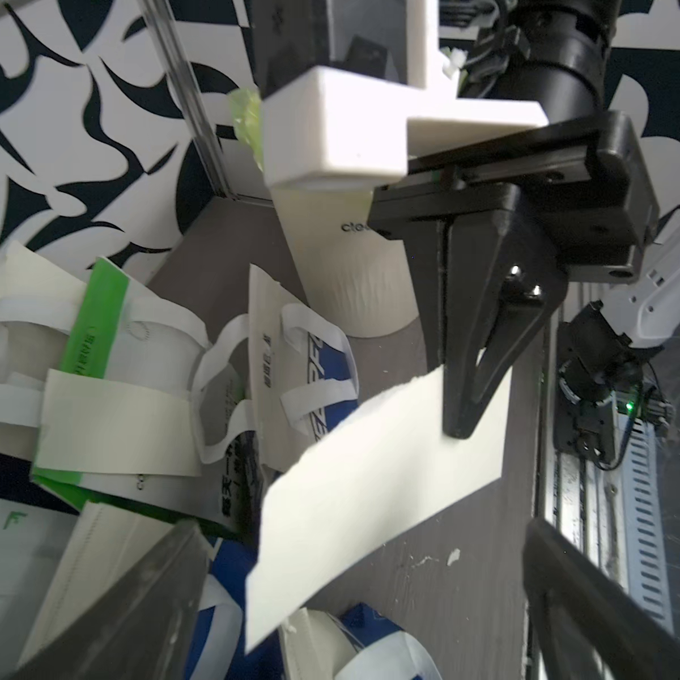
1. If the gripper were to line up with the green-and-white bag at column 105, row 313, would it shift left or right?
left
2. how far till the fingertips are even with the green-and-white bag at column 105, row 313
Report lengths in inches.
9.6 inches
